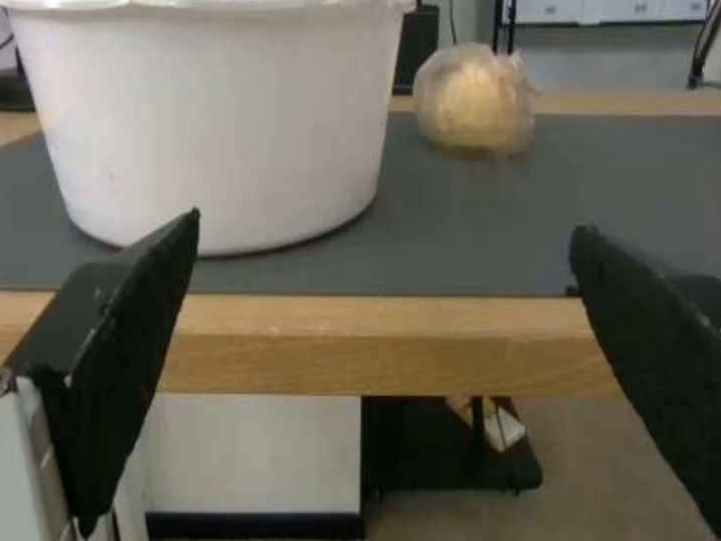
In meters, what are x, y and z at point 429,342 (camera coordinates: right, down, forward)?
(0.026, 0.020, 0.186)

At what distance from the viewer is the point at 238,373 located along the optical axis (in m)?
0.186

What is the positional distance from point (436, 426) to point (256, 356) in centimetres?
125.3

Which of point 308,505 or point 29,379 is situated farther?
point 308,505

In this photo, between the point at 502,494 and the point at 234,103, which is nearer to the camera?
the point at 234,103

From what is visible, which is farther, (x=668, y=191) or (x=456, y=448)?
(x=456, y=448)

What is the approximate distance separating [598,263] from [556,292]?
0.345 feet

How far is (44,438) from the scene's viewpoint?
7.5cm

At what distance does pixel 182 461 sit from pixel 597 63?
2.935 meters

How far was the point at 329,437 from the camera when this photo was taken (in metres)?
1.083

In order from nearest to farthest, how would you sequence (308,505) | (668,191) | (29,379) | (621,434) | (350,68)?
(29,379) → (350,68) → (668,191) → (308,505) → (621,434)

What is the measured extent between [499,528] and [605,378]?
112.2cm

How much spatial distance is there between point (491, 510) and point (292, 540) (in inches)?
19.55

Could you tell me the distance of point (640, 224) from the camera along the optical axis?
29.1 cm

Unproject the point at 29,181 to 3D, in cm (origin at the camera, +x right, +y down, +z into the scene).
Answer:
(-22.8, -4.6, 32.1)

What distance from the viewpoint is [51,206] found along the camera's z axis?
0.924ft

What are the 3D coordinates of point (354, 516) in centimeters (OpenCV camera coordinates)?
(-1.5, 42.8, 113.9)

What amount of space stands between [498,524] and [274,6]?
47.70 inches

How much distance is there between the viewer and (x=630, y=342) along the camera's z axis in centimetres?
10.5

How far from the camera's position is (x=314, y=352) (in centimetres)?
18.6

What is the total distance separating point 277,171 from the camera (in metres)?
0.221

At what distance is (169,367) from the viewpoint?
183 mm

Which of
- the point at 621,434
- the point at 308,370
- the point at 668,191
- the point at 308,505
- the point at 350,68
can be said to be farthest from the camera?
the point at 621,434
